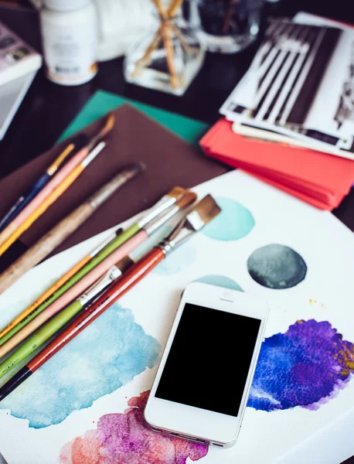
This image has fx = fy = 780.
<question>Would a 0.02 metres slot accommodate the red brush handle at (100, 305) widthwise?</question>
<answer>yes</answer>
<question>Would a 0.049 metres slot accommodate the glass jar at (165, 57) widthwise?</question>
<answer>no</answer>
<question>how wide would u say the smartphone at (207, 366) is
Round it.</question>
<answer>Somewhere near 0.07 metres.</answer>
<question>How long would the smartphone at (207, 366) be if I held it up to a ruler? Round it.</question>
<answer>It comes to about 0.12 metres.</answer>
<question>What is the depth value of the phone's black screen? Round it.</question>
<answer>Close to 0.59 metres.</answer>
